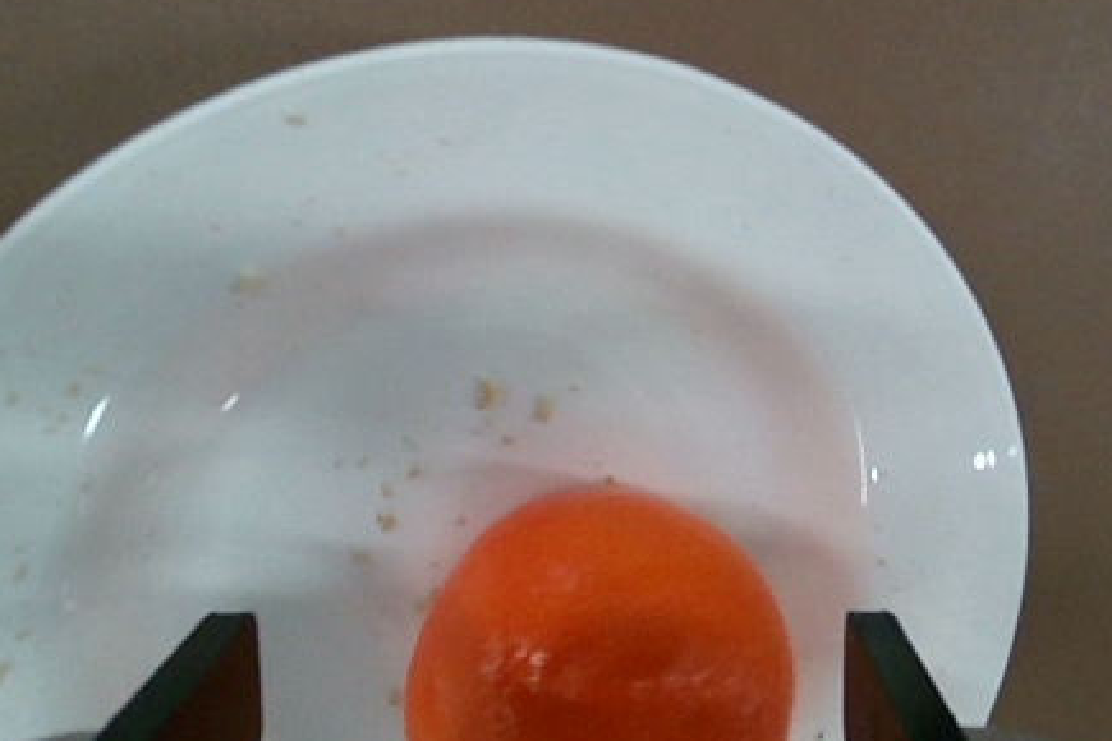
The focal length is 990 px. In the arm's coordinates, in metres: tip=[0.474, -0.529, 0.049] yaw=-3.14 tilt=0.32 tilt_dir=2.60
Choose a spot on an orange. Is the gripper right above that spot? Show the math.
Orange: at (602, 670)
Spot straight below the gripper: (548, 617)
Error right in the image: about 0.007 m
Error up in the image: about -0.006 m
Image right, in the arm's axes = (cos(yaw), sin(yaw)) = (cos(-3.14), sin(-3.14)) = (-1.000, -0.002)
Image up, in the arm's axes = (-sin(yaw), cos(yaw)) = (0.002, -1.000)
Move = error right * image right + error up * image up = 0.007 * (-1.000, -0.002) + (-0.006) * (0.002, -1.000) = (-0.007, 0.006) m
New position = tip + move = (0.474, -0.529) + (-0.007, 0.006) = (0.467, -0.523) m
Length of the move = sqrt((-0.007)^2 + 0.006^2) = 0.009 m
Lined up (within 0.02 m)? 0.009 < 0.02, so yes
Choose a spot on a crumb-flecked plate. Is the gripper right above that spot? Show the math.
Crumb-flecked plate: at (302, 328)
Spot straight below the gripper: (548, 617)
Error right in the image: about -0.036 m
Error up in the image: about 0.043 m
Image right, in the arm's axes = (cos(yaw), sin(yaw)) = (cos(-3.14), sin(-3.14)) = (-1.000, -0.002)
Image up, in the arm's axes = (-sin(yaw), cos(yaw)) = (0.002, -1.000)
Move = error right * image right + error up * image up = -0.036 * (-1.000, -0.002) + 0.043 * (0.002, -1.000) = (0.036, -0.043) m
New position = tip + move = (0.474, -0.529) + (0.036, -0.043) = (0.510, -0.572) m
Length of the move = sqrt(0.036^2 + (-0.043)^2) = 0.056 m
Lined up (within 0.02 m)? 0.056 >= 0.02, so no
